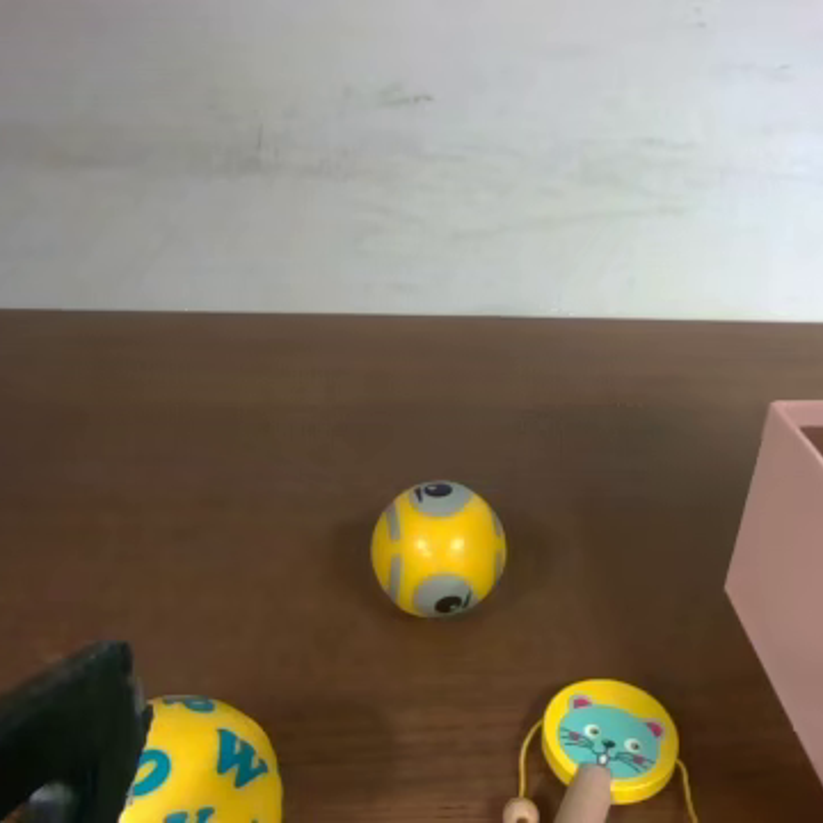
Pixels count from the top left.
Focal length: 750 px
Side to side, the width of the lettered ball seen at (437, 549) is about 5.7 cm.
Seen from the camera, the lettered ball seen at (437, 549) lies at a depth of 30.5 cm.
